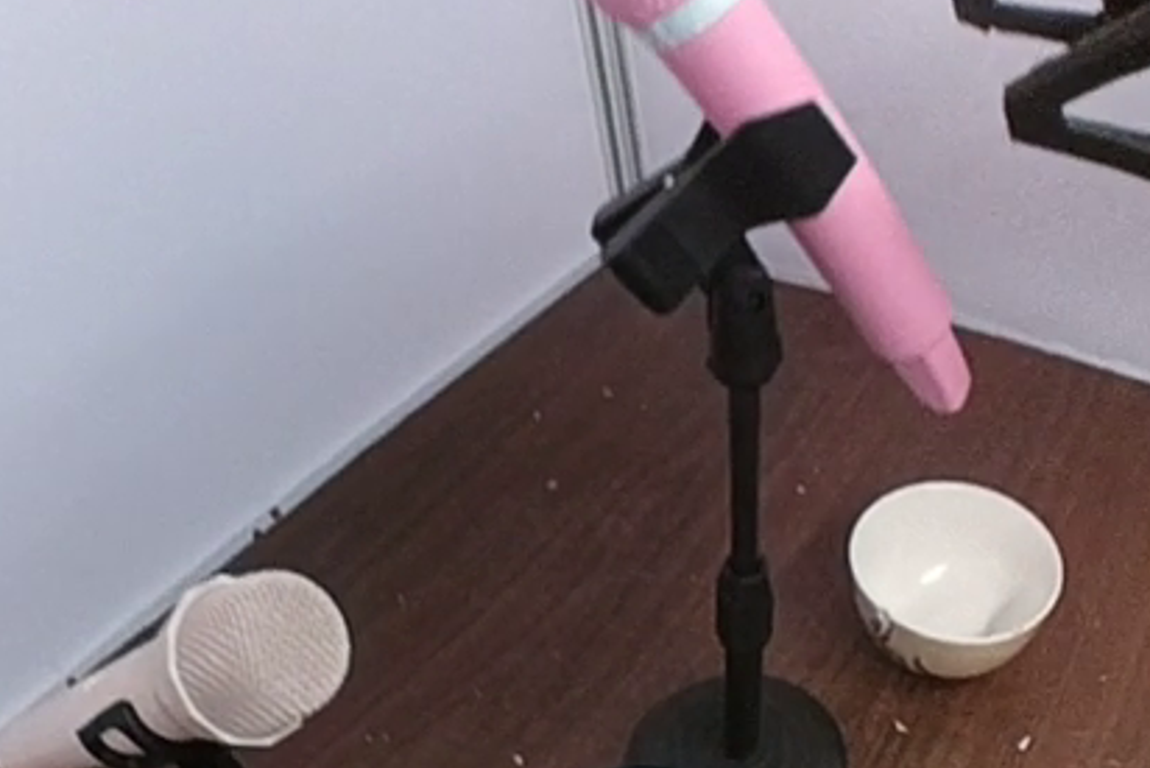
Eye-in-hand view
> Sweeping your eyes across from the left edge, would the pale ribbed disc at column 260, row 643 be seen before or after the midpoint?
Before.
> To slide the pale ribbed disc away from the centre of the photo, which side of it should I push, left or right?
Right.
